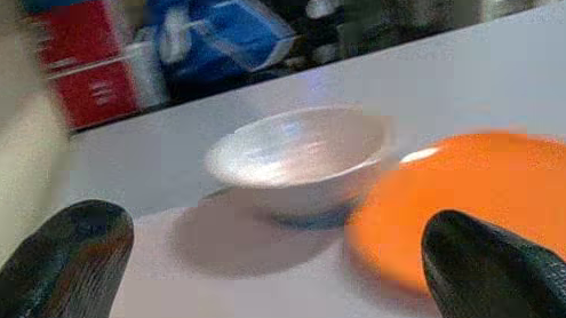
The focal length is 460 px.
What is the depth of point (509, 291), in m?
0.072
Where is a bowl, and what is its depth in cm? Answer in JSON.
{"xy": [304, 163], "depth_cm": 44.6}
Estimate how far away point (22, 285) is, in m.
0.065
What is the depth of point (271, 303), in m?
0.318
